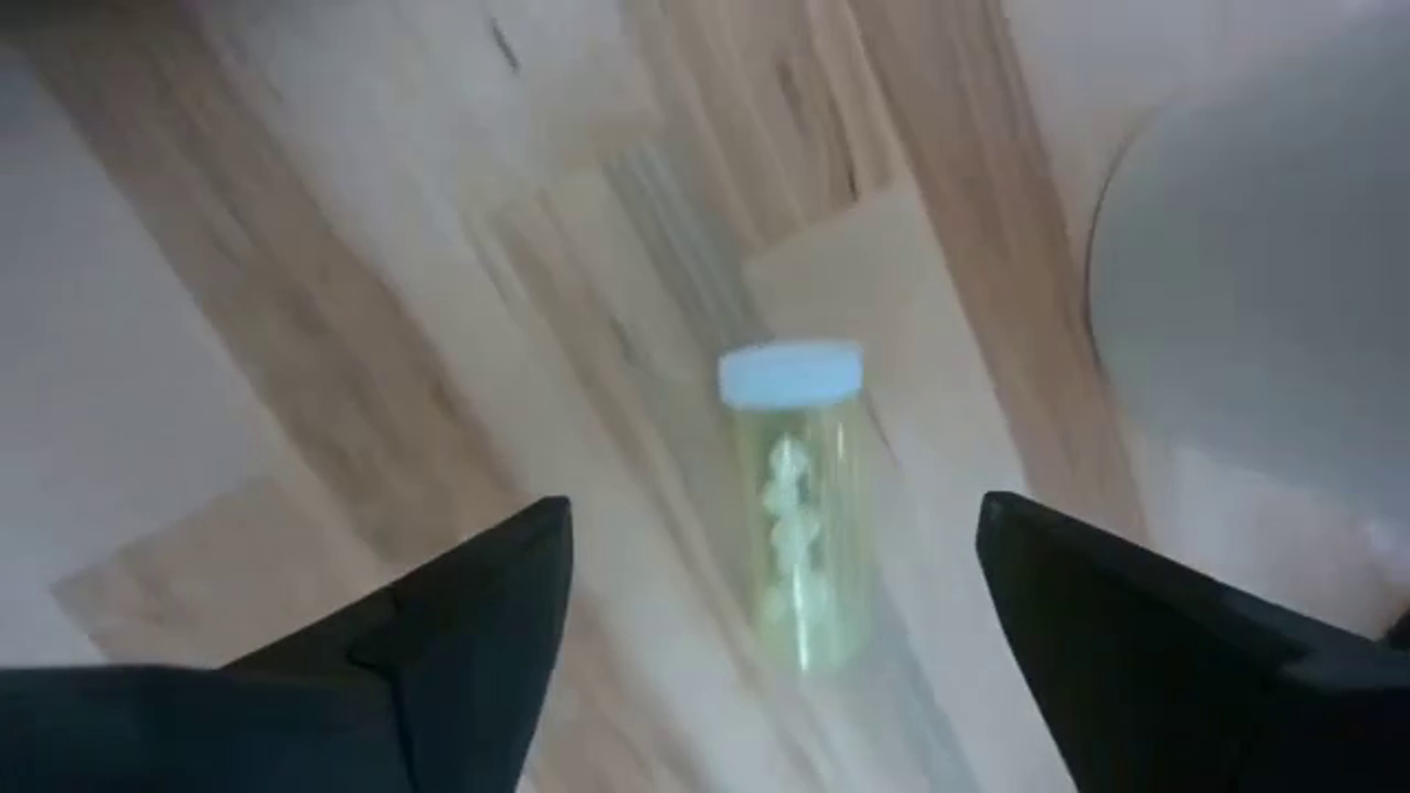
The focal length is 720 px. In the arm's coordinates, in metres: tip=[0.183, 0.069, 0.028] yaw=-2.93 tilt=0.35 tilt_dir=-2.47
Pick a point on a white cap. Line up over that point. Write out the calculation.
White cap: pixel (792, 375)
Going straight down, the gripper lands at: (700, 459)
Error right in the picture ≈ 0.018 m
Error up in the picture ≈ 0.018 m
Picture right, in the arm's axes = (cos(yaw), sin(yaw)) = (cos(-2.93), sin(-2.93)) = (-0.978, -0.210)
Picture up, in the arm's axes = (-sin(yaw), cos(yaw)) = (0.210, -0.978)
Move = error right · picture right + error up · picture up = 0.018 · (-0.978, -0.210) + 0.018 · (0.210, -0.978) = (-0.014, -0.021) m
Goal = tip + move = (0.183, 0.069) + (-0.014, -0.021) = (0.169, 0.048) m
Length of the move = √((-0.014)² + (-0.021)²) = 0.025 m
Lined up already (within 0.02 m)? 0.025 ≥ 0.02, so no
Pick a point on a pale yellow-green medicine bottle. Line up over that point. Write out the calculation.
Pale yellow-green medicine bottle: pixel (798, 540)
Going straight down, the gripper lands at: (700, 459)
Error right in the picture ≈ 0.022 m
Error up in the picture ≈ -0.020 m
Picture right, in the arm's axes = (cos(yaw), sin(yaw)) = (cos(-2.93), sin(-2.93)) = (-0.978, -0.210)
Picture up, in the arm's axes = (-sin(yaw), cos(yaw)) = (0.210, -0.978)
Move = error right · picture right + error up · picture up = 0.022 · (-0.978, -0.210) + (-0.020) · (0.210, -0.978) = (-0.026, 0.015) m
Goal = tip + move = (0.183, 0.069) + (-0.026, 0.015) = (0.157, 0.084) m
Length of the move = √((-0.026)² + 0.015²) = 0.030 m
Lined up already (within 0.02 m)? 0.030 ≥ 0.02, so no
